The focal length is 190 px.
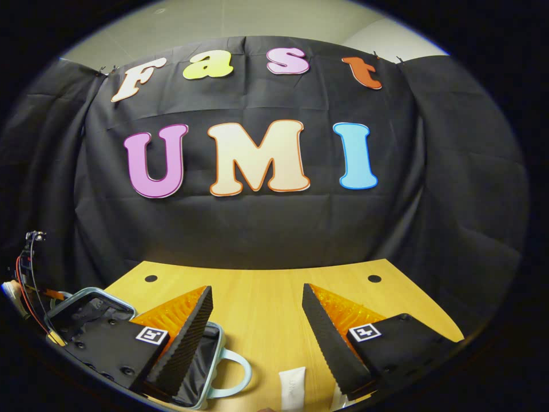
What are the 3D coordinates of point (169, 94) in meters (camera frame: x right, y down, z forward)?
(-0.445, -0.575, 0.566)

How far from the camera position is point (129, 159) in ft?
1.915

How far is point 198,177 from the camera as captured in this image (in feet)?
2.086

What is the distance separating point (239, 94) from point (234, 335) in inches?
36.82

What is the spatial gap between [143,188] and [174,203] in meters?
0.167

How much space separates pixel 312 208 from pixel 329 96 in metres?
0.558

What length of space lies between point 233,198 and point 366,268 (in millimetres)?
634

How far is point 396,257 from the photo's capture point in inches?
30.08

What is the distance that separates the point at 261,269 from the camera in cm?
72.0

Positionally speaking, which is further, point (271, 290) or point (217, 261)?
point (217, 261)

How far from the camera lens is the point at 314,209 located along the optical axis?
692mm

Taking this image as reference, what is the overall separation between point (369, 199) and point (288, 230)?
36.9 centimetres

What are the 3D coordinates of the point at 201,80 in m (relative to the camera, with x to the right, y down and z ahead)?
(-0.300, -0.637, 0.577)

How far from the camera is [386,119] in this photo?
0.647 meters

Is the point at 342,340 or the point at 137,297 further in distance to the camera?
the point at 137,297

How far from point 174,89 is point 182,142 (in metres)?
0.329

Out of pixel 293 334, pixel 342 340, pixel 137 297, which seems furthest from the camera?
pixel 137 297

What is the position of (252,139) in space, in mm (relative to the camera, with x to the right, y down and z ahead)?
(-78, -281, 643)

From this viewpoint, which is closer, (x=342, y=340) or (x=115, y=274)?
(x=342, y=340)

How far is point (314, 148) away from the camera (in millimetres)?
667

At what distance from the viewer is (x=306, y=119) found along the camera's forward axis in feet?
2.137

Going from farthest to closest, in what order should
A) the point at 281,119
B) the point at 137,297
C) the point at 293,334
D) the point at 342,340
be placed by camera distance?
1. the point at 281,119
2. the point at 137,297
3. the point at 293,334
4. the point at 342,340

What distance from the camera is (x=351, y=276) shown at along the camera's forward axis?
61.8cm
